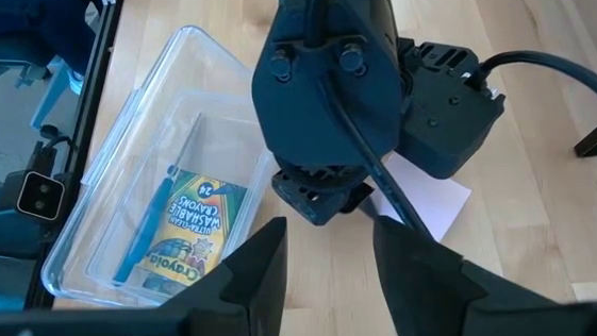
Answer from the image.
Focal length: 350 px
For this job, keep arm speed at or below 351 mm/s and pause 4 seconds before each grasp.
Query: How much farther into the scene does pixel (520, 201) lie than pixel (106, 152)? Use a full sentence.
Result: The distance from the camera to pixel (520, 201) exceeds that to pixel (106, 152) by 3.0 inches.
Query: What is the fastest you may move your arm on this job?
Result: 351 mm/s
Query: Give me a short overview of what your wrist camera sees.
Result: A light wooden tabletop holds a clear plastic bin with a crayon box and a long blue-handled item inside. A dark piece of robotic equipment with black cables hangs over the table, partly covering a white sheet. Black gripper fingers reach in from the bottom of the view.
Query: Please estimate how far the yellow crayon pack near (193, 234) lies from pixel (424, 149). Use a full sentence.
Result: distance from the yellow crayon pack near (193, 234) to pixel (424, 149) is roughly 8.4 inches
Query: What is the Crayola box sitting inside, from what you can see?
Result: A clear plastic bin
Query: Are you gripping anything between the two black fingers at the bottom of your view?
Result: No, the fingers are open with nothing held between them.
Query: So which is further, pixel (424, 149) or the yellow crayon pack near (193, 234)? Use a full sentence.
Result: Of pixel (424, 149) and the yellow crayon pack near (193, 234), the one with the larger depth is the yellow crayon pack near (193, 234).
